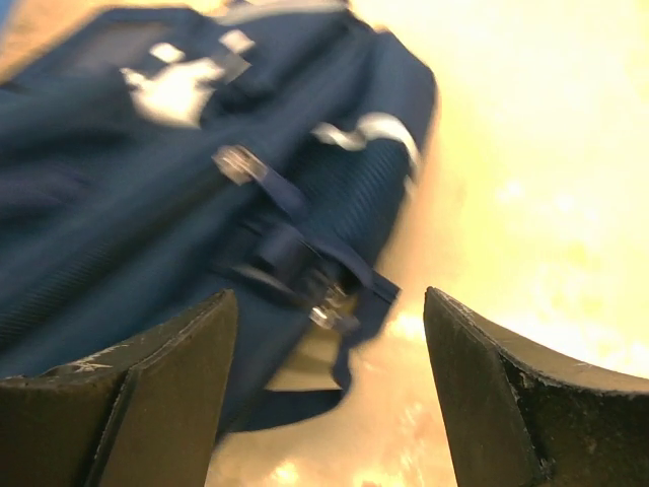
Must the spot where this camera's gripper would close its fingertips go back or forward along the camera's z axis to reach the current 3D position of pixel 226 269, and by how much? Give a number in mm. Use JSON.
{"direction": "forward", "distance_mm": 27}

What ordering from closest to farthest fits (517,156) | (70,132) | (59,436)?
(59,436) → (70,132) → (517,156)

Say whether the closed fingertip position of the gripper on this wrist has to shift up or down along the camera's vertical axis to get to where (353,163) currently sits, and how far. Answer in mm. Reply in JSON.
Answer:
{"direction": "up", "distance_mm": 62}

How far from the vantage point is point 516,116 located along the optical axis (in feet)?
1.008

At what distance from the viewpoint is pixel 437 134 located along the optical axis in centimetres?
31.8

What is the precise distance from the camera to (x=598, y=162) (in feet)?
0.929

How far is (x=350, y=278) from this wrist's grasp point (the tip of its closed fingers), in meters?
0.049

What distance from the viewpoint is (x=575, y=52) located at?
31.1cm

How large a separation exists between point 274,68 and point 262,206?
0.293 feet

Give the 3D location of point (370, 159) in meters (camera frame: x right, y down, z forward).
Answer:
(0.019, -0.046, 0.203)

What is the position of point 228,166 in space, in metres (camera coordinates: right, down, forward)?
(-0.047, -0.038, 0.181)

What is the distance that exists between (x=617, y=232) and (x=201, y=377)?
28.3 centimetres

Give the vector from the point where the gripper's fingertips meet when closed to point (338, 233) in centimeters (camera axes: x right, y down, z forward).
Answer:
(0.4, -2.5, 3.6)

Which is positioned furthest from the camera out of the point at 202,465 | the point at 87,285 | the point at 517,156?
the point at 517,156

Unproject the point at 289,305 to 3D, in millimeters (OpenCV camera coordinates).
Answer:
(-20, 26, 183)

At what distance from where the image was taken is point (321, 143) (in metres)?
0.217

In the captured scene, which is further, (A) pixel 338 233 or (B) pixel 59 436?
(A) pixel 338 233

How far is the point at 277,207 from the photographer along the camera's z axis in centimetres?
18.8

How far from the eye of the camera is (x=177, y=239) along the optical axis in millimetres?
168

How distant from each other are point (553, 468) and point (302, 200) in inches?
5.96

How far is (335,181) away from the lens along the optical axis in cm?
20.2

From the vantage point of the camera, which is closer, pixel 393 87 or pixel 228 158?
pixel 228 158

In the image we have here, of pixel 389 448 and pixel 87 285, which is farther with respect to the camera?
pixel 389 448

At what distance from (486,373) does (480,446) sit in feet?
0.062

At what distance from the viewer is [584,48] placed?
0.310 meters

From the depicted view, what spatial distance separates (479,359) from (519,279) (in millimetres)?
207

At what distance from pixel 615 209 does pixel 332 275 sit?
21.6cm
